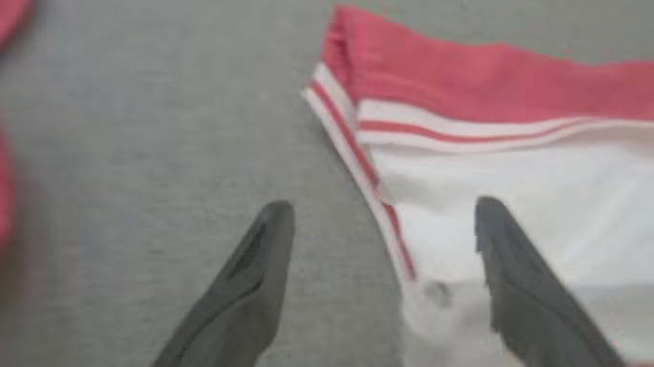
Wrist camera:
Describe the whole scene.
Two dark gripper fingers reach in from the bottom of a blurry view over a grey surface. A white fabric item with red trim lies on the right, and part of something red shows at the left edge.
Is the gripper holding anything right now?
No, the gripper's jaws are open and it doesn't appear to be holding anything.
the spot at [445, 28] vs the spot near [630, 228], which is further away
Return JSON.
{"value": "spot at [445, 28]"}
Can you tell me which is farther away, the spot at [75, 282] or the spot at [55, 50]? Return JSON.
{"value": "spot at [55, 50]"}
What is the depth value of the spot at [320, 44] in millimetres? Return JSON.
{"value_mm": 199}
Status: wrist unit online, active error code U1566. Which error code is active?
U1566
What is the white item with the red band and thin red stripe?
It is a piece of fabric, possibly a garment or a cloth.
